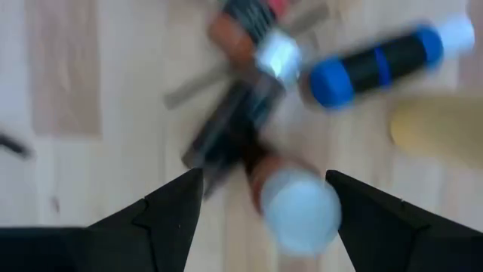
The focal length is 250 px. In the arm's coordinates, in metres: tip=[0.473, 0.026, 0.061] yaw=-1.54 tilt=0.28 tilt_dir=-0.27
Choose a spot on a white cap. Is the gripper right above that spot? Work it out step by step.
White cap: pixel (300, 204)
Where the gripper would land: (265, 178)
Gap right in the picture ≈ 0.007 m
Gap up in the picture ≈ -0.001 m
Picture right, in the arm's axes = (cos(yaw), sin(yaw)) = (cos(-1.54), sin(-1.54)) = (0.031, -1.000)
Picture up, in the arm's axes = (-sin(yaw), cos(yaw)) = (1.000, 0.031)
Move = gap right · picture right + gap up · picture up = 0.007 · (0.031, -1.000) + (-0.001) · (1.000, 0.031) = (-0.001, -0.007) m
New position = tip + move = (0.473, 0.026) + (-0.001, -0.007) = (0.472, 0.019) m
Length of the move = √((-0.001)² + (-0.007)²) = 0.007 m
Lined up (within 0.02 m)? 0.007 < 0.02, so yes
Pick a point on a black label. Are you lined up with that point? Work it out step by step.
Black label: pixel (252, 12)
Where the gripper would land: (265, 178)
Gap right in the picture ≈ -0.001 m
Gap up in the picture ≈ 0.085 m
Picture right, in the arm's axes = (cos(yaw), sin(yaw)) = (cos(-1.54), sin(-1.54)) = (0.031, -1.000)
Picture up, in the arm's axes = (-sin(yaw), cos(yaw)) = (1.000, 0.031)
Move = gap right · picture right + gap up · picture up = -0.001 · (0.031, -1.000) + 0.085 · (1.000, 0.031) = (0.085, 0.004) m
New position = tip + move = (0.473, 0.026) + (0.085, 0.004) = (0.558, 0.030) m
Length of the move = √(0.085² + 0.004²) = 0.085 m
Lined up (within 0.02 m)? 0.085 ≥ 0.02, so no
